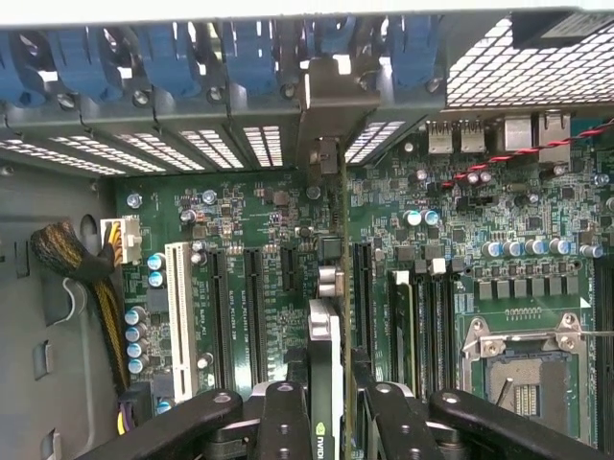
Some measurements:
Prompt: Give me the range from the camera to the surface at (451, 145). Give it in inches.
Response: around 8.0 in

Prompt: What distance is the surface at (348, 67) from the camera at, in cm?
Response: around 10.4 cm

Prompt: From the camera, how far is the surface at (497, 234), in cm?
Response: around 22.1 cm

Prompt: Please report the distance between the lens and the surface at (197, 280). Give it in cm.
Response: around 21.5 cm

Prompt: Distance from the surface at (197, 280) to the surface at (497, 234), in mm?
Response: around 177 mm

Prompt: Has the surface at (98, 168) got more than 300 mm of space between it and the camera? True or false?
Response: false

